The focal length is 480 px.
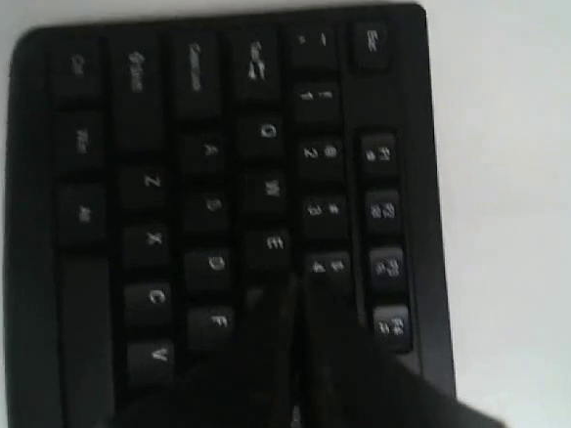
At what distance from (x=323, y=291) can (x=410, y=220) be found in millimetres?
62

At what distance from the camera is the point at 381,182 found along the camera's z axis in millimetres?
154

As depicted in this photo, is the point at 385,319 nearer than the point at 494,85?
Yes

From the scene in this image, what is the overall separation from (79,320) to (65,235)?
27mm

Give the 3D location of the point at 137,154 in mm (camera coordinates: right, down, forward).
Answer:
(-47, -19, 153)

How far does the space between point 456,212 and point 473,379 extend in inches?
2.36

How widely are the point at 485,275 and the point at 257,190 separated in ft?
0.291

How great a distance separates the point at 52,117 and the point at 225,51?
5.9 centimetres

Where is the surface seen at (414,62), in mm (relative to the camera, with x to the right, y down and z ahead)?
(42, -50, 156)

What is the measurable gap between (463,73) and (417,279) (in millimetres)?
78

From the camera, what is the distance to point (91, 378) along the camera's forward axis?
153 mm

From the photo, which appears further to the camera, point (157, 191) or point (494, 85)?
point (494, 85)

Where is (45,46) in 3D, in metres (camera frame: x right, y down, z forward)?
(-0.078, -0.054, 0.157)

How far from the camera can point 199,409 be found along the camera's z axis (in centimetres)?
6.0

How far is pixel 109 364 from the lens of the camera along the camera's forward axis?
0.502 feet

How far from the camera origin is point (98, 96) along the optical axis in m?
0.154

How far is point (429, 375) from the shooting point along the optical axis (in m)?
0.155

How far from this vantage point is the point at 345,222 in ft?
0.500

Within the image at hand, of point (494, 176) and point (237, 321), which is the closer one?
point (237, 321)

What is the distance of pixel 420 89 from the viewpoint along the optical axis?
0.511 feet

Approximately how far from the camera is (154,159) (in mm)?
153
